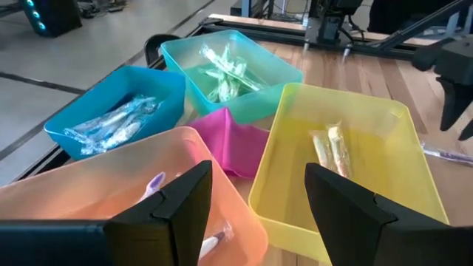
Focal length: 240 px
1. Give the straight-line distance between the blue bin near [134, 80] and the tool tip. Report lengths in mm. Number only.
406
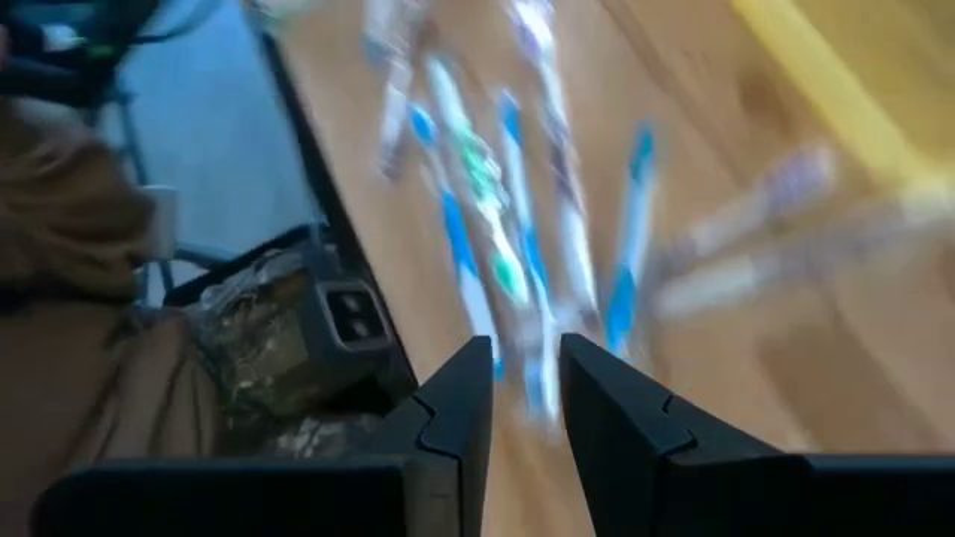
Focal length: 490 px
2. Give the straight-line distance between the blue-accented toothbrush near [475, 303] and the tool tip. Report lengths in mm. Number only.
171
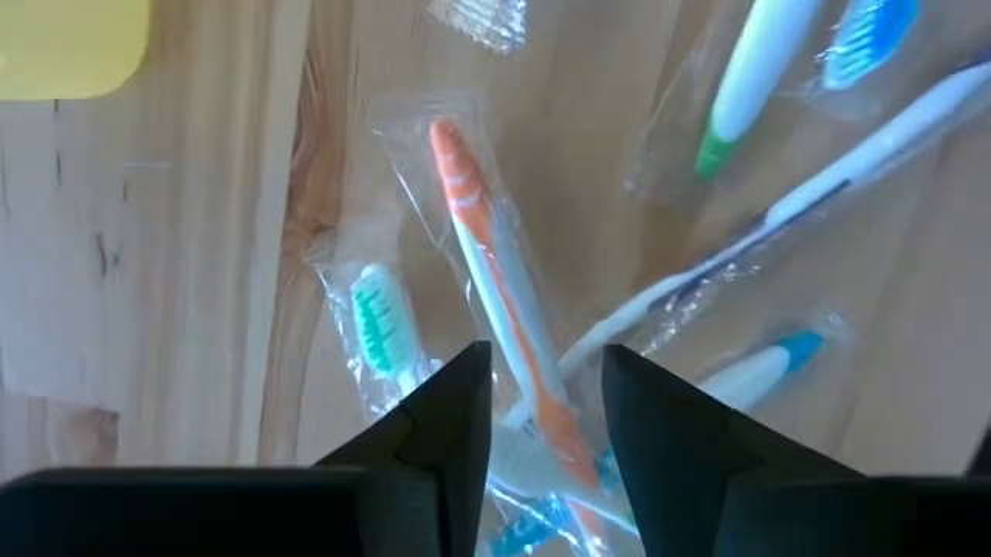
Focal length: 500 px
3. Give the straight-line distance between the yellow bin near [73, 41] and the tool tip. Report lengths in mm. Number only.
147
